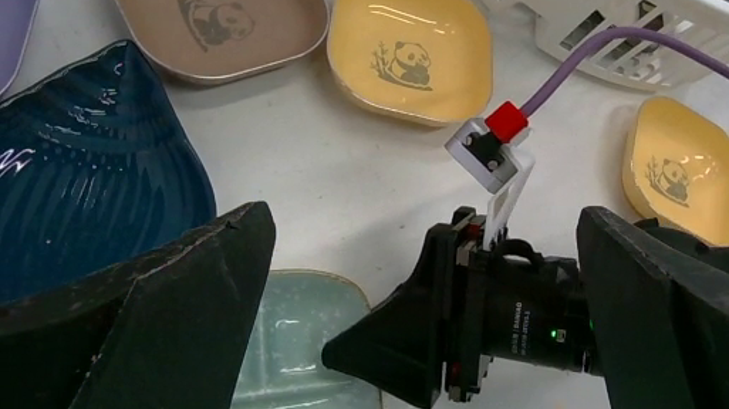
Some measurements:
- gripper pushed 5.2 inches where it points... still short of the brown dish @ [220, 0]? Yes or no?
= Yes.
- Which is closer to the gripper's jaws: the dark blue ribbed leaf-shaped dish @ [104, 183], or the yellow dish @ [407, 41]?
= dark blue ribbed leaf-shaped dish
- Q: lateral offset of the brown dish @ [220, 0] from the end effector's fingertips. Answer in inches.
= 6.8 to the left
